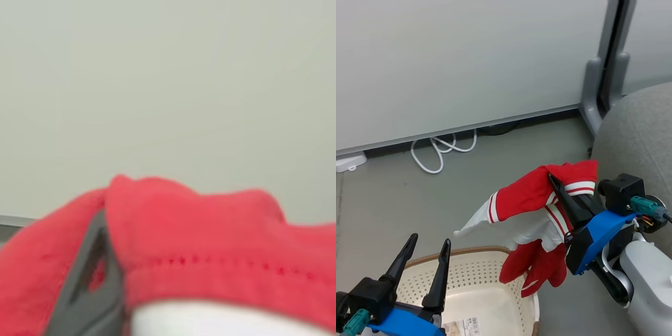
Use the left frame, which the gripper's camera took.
camera depth of the spot at pixel [221, 102] (centimeters): 68.7
3D dist the spot at pixel [163, 29] to the spot at pixel [221, 102] (centimeters): 11.7
deeper of the spot at pixel [312, 188] and the spot at pixel [334, 15]: spot at pixel [312, 188]
depth of the spot at pixel [249, 49] (centimeters): 64.4
the spot at pixel [296, 59] range from camera (centimeters): 63.6
real distance the spot at pixel [172, 125] to the spot at pixel [334, 15] (centimeters): 24.2
the spot at pixel [163, 29] distance from viewpoint (centimeters): 65.7
